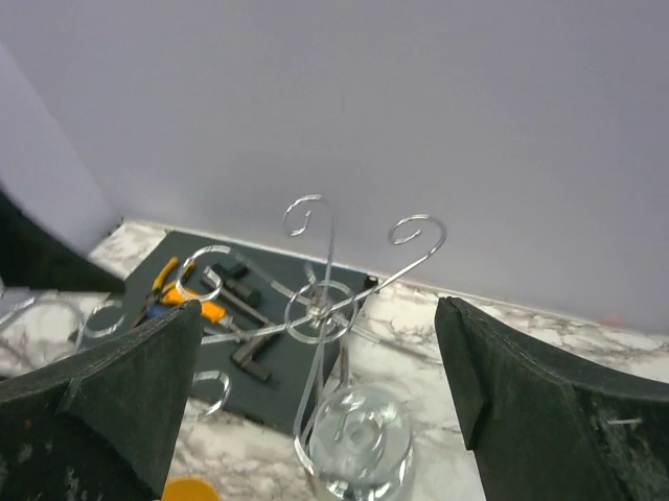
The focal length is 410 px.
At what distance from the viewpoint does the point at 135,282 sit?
0.77 metres

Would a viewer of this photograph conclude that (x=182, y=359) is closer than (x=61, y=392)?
No

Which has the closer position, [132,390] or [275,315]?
[132,390]

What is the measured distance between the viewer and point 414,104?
529 millimetres

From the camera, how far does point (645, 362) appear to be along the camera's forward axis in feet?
1.92

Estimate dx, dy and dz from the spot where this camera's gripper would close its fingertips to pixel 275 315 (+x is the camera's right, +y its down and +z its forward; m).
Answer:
(-0.096, 0.083, 0.524)

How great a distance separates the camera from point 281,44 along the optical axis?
1.790ft

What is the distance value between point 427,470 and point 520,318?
0.29 metres

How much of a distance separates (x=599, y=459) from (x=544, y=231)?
1.900 ft

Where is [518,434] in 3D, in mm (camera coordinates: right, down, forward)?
(39, 39, 88)

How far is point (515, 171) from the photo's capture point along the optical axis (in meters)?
0.54

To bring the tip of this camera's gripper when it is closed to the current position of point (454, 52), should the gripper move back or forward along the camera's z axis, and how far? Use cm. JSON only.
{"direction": "forward", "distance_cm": 31.9}

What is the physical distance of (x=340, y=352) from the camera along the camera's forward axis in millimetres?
655

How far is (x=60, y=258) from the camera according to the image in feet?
0.88

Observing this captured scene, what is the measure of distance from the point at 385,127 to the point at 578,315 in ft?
1.42

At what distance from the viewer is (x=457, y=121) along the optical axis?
0.52 meters

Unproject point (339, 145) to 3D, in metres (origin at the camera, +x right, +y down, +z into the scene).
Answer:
(0.002, -0.163, 0.620)

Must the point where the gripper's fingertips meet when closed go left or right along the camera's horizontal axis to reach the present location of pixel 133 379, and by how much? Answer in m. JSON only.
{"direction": "left", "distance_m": 0.045}

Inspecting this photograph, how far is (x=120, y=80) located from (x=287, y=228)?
38.9 cm

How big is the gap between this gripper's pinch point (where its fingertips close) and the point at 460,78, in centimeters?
43.3

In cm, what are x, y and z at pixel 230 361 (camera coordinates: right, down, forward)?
(-16.3, 16.4, 62.0)

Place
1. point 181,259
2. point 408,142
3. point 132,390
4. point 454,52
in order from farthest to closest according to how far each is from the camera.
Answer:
point 181,259 > point 408,142 > point 454,52 > point 132,390

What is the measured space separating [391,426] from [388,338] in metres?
0.44

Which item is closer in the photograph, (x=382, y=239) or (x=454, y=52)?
(x=454, y=52)

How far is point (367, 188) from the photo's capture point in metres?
0.65

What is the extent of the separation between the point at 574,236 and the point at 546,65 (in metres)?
0.24

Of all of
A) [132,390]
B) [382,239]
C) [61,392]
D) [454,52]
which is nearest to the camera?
[61,392]
